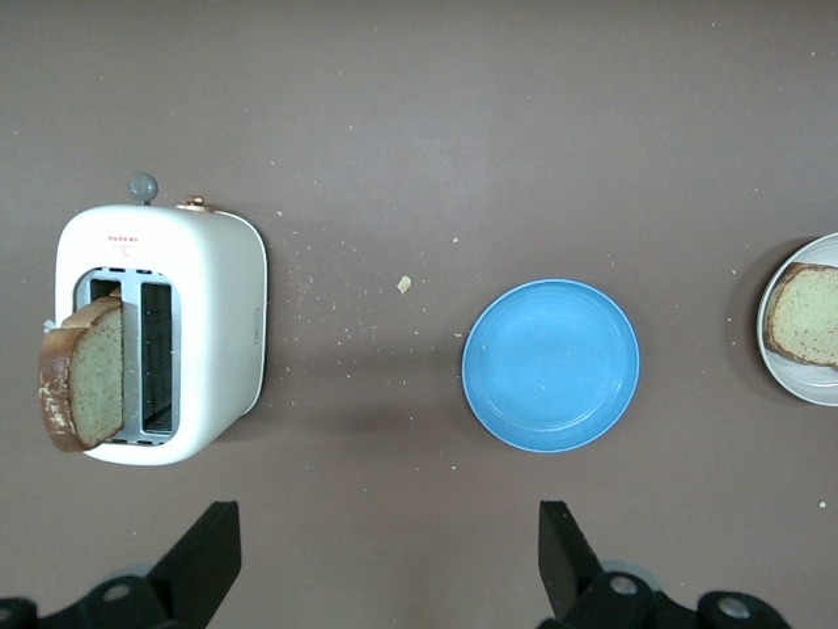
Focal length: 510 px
the blue plate, width
Use mm. Roughly is fine. -> 196 mm
Longest side of the top bread slice at (80, 366) — how long, in mm? Roughly is fine. -> 106 mm
Work out which of the top bread slice at (80, 366) and the blue plate is closer to the camera. -> The top bread slice
